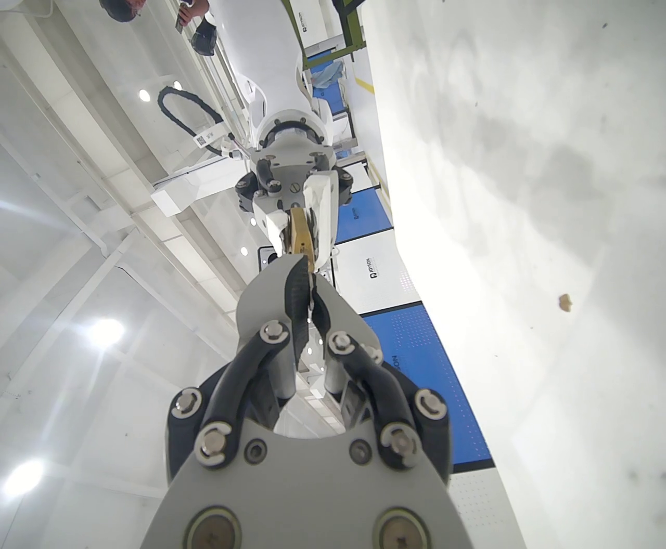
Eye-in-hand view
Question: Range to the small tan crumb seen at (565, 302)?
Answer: 15.8 cm

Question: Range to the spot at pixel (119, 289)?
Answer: 298.5 cm

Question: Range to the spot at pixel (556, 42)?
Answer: 11.0 cm

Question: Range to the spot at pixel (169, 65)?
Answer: 389.3 cm

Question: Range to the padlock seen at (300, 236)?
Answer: 15.4 cm

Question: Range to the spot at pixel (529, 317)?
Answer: 20.4 cm

